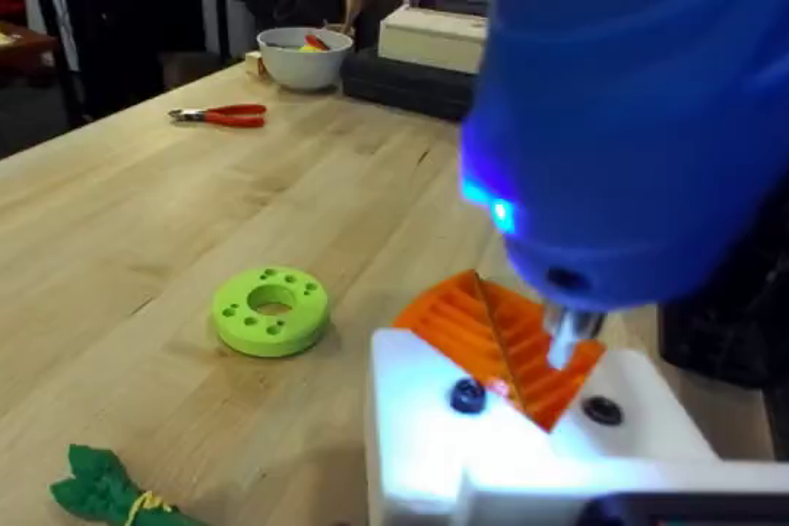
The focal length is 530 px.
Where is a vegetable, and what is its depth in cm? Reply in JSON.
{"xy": [110, 490], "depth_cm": 28.2}
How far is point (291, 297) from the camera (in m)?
0.419
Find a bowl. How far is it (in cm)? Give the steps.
Pixel: (304, 57)
Edge pixels: (257, 59), (344, 59)
Apparent span = 344 - 257 = 87 px
Physical span ≈ 13.9 cm
Distance = focal length × physical span / apparent span = 530 × 13.9 / 87 = 84.7 cm
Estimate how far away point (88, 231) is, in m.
0.507
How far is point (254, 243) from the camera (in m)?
0.507
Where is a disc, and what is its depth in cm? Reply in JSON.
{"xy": [271, 310], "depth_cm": 42.1}
